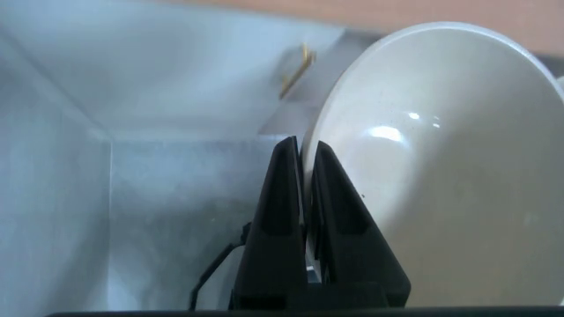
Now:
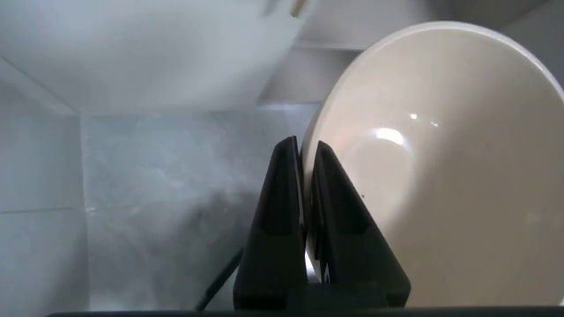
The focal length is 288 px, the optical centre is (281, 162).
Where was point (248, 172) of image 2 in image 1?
[245, 191]
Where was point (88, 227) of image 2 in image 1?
[110, 231]
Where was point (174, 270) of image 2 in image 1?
[177, 272]
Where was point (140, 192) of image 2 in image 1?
[154, 204]
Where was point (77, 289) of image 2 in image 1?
[99, 281]
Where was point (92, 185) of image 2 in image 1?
[116, 196]
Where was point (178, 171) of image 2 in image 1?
[186, 187]
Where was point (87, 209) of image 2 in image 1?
[110, 216]
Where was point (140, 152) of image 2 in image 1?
[156, 171]
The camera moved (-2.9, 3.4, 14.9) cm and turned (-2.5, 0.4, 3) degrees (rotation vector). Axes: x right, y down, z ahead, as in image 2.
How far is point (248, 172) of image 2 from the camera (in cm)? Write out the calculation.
Same point in image 1: (245, 191)
Lens distortion: small
Corrected for the turn = (245, 191) rotated by (2.5, -0.4, -3) degrees = (244, 180)
Shift in y = 180 - 172 = 8 px, too small to triangulate
Depth ≈ 84.7 cm
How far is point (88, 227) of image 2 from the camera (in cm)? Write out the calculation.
Same point in image 1: (110, 231)
Lens distortion: small
Corrected for the turn = (110, 231) rotated by (2.5, -0.4, -3) degrees = (113, 227)
Shift in x = 113 - 88 = 25 px
Pixels from centre = 113 - 281 = -168 px
Depth = (focal length · move right - pixels from centre · move ahead) / shift = (288 · (-2.9) - (-168) · 14.9) / 25 = (-835.2 - (-2503.2)) / 25 = 1668 / 25 = 66.7 cm
